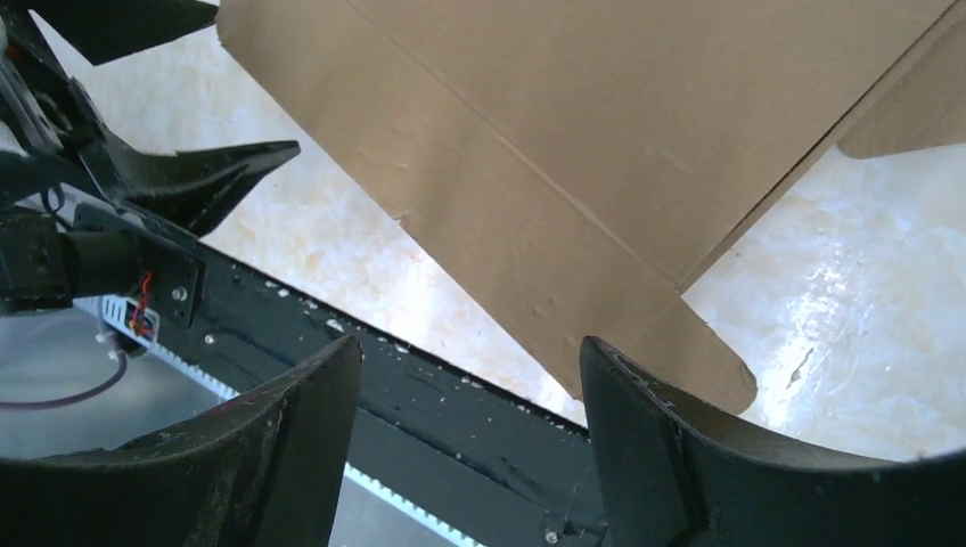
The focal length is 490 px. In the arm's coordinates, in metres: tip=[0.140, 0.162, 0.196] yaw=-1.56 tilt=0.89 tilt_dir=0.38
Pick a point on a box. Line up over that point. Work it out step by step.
Box: at (574, 136)
Spot straight below the gripper: (534, 318)
Error right in the image ≈ 0.014 m
Error up in the image ≈ 0.076 m
Image right, in the arm's axes = (cos(yaw), sin(yaw)) = (cos(-1.56), sin(-1.56)) = (0.011, -1.000)
Image up, in the arm's axes = (-sin(yaw), cos(yaw)) = (1.000, 0.011)
Move = error right * image right + error up * image up = 0.014 * (0.011, -1.000) + 0.076 * (1.000, 0.011) = (0.076, -0.013) m
Target = tip + move = (0.140, 0.162) + (0.076, -0.013) = (0.216, 0.149) m
Length of the move = sqrt(0.076^2 + (-0.013)^2) = 0.077 m
Lined up before moving (within 0.02 m)? 0.077 >= 0.02, so no
